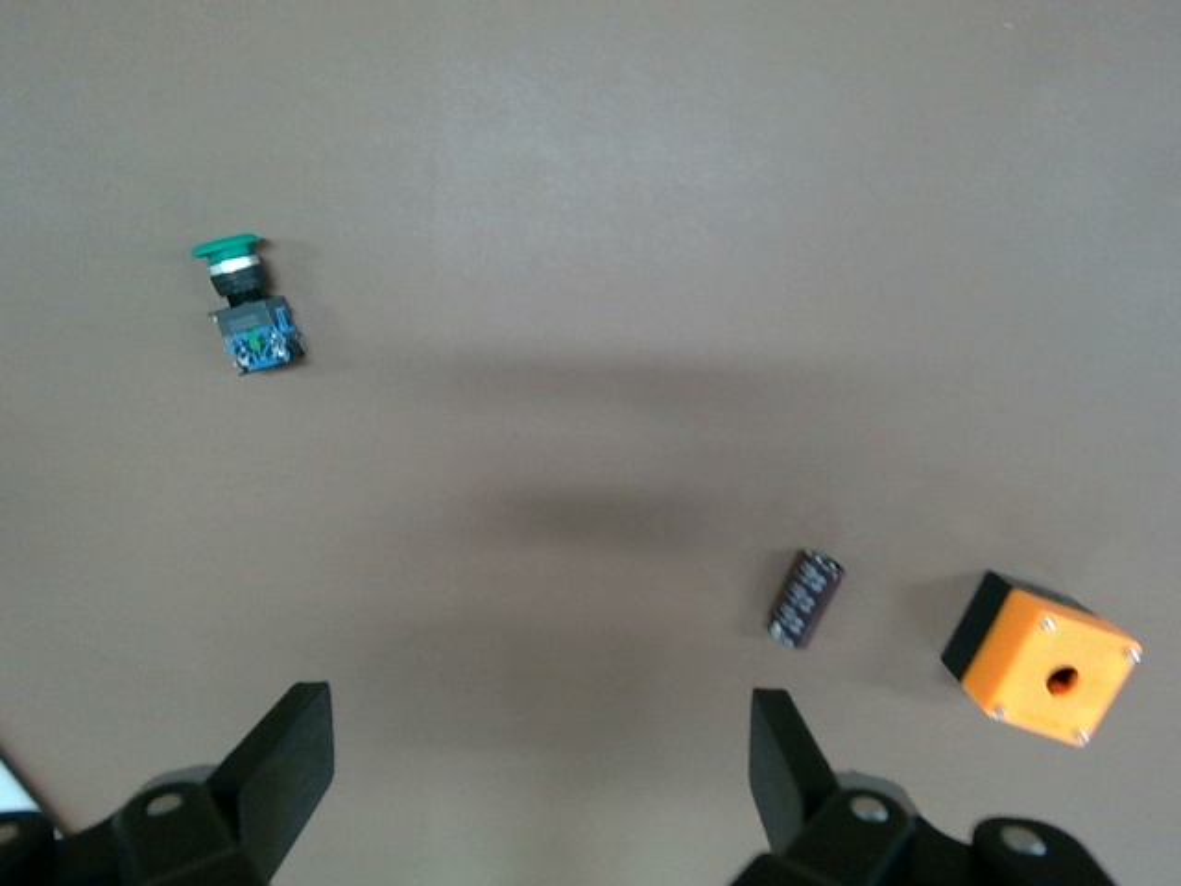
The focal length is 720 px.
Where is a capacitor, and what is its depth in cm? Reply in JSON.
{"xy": [807, 597], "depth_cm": 47.5}
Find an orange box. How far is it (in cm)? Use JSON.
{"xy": [1041, 659], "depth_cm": 44.8}
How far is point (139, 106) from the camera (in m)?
0.414
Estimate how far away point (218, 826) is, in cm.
10.6
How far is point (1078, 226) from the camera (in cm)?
43.7
